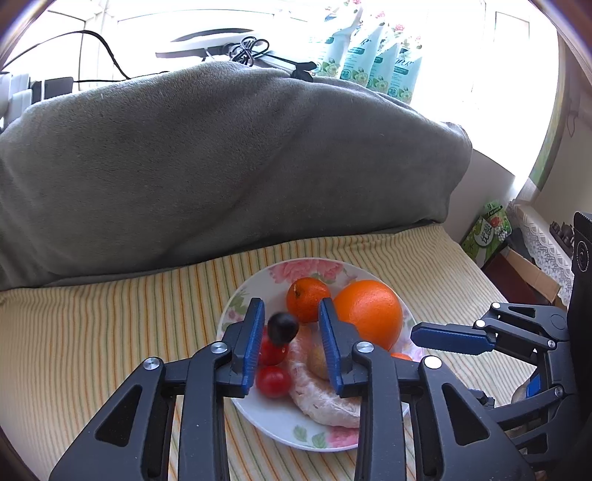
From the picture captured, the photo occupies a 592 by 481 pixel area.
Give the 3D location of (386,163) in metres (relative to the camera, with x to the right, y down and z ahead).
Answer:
(0.115, -0.100, 0.249)

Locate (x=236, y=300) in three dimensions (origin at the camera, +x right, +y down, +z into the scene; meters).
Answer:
(-0.046, 0.046, 0.181)

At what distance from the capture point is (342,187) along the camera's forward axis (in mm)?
251

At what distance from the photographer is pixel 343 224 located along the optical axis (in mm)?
295

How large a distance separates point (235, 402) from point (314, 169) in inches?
8.34

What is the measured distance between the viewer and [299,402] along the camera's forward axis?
0.434 feet

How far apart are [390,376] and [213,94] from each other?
0.596 ft

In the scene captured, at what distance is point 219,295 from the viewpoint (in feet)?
0.690

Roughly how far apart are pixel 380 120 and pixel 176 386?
0.273 meters

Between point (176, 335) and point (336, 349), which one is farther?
point (176, 335)

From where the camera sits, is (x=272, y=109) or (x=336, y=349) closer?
(x=336, y=349)

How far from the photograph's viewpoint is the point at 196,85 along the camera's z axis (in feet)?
0.372

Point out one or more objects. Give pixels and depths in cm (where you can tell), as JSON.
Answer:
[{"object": "dark grape", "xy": [283, 327], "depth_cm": 12.9}, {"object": "floral plate", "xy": [259, 292]}, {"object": "wrapped peeled segment", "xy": [321, 400], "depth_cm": 12.4}, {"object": "lace-covered shelf", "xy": [536, 243]}, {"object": "bright windowsill", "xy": [447, 92], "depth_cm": 35.0}, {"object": "large grey blanket roll", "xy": [221, 167], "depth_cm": 16.8}]

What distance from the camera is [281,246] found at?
0.257 metres

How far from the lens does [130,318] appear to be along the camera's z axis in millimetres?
170

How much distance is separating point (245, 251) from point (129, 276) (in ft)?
0.446

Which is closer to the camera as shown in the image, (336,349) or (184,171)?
(336,349)

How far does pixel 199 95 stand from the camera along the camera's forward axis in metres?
0.120
